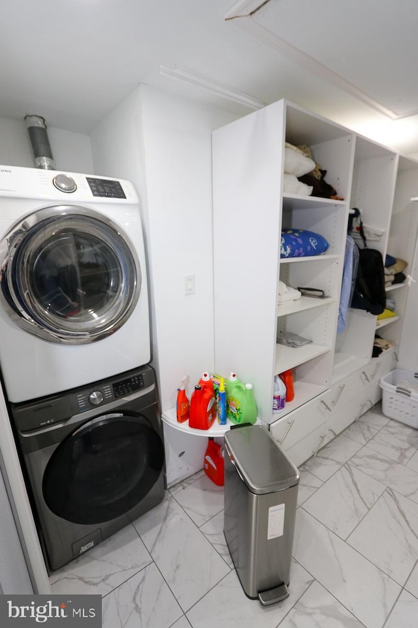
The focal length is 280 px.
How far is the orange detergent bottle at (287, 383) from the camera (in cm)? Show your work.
Edges: (284, 371), (292, 401)
Physical size ~ 19.3 cm
Size in the image = sqrt((292 - 284)**2 + (401 - 371)**2) = 31 px
Distance from the camera = focal length * physical size / size in the image = 280 * 19.3 / 31 = 174.3 cm
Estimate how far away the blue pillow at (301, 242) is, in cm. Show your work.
Edges: (280, 244), (329, 245)
Physical size ~ 27.7 cm
Size in the image = sqrt((329 - 280)**2 + (245 - 244)**2) = 49 px
Distance from the camera = focal length * physical size / size in the image = 280 * 27.7 / 49 = 158.3 cm
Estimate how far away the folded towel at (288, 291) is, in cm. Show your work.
Edges: (280, 280), (280, 305)
Physical size ~ 14.2 cm
Size in the image = 305 - 280 = 25 px
Distance from the camera = focal length * physical size / size in the image = 280 * 14.2 / 25 = 159.0 cm
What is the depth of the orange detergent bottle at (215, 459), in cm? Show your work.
Edges: (213, 439), (213, 483)
Physical size ~ 29.8 cm
Size in the image = 483 - 439 = 44 px
Distance from the camera = focal length * physical size / size in the image = 280 * 29.8 / 44 = 189.6 cm
